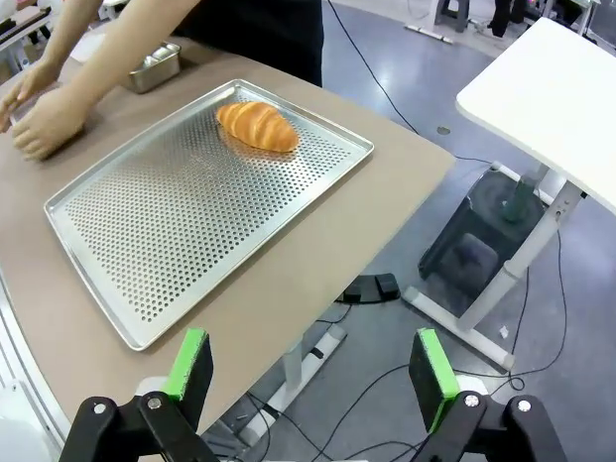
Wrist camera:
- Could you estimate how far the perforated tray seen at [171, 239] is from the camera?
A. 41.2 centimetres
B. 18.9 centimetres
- A. 41.2 centimetres
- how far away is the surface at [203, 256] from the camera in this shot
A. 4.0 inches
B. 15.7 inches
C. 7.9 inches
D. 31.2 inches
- B. 15.7 inches
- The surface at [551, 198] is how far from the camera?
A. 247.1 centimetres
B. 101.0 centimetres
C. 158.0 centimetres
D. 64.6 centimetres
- C. 158.0 centimetres
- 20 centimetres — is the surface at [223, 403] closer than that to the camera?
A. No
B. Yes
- A. No
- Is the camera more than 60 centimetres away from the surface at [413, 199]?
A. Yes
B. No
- B. No
